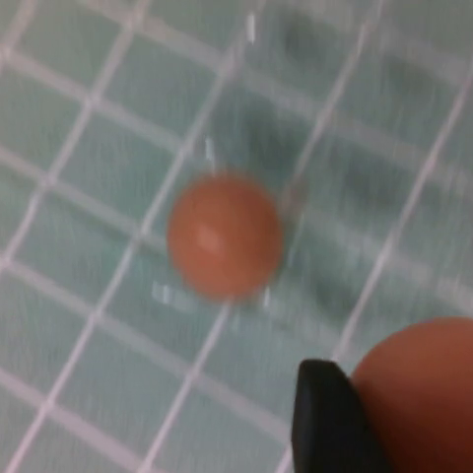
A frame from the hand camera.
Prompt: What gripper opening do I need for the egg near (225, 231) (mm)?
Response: roughly 40 mm

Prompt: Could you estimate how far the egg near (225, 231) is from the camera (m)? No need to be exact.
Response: 0.20 m.

